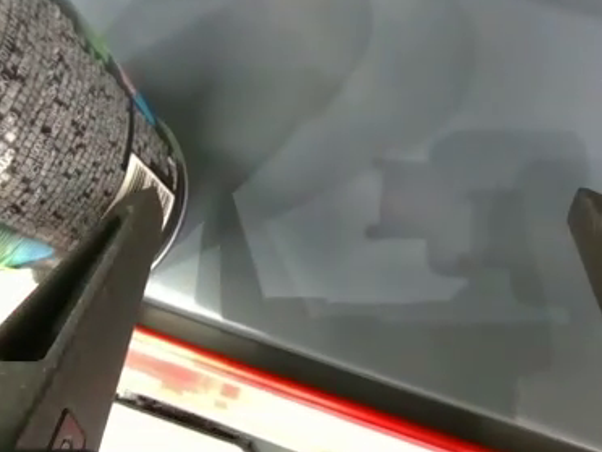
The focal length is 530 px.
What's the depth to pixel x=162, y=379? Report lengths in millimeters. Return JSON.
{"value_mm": 175}
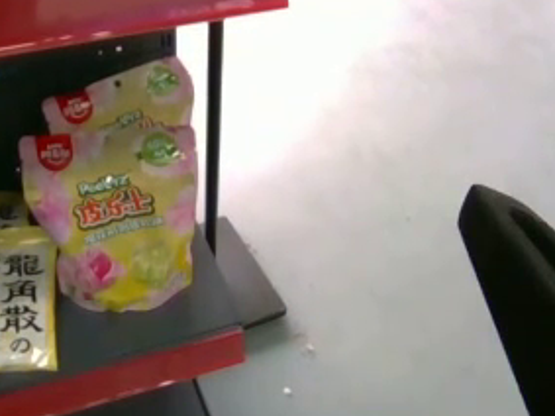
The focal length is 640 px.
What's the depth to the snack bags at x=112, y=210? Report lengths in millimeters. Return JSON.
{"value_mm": 675}
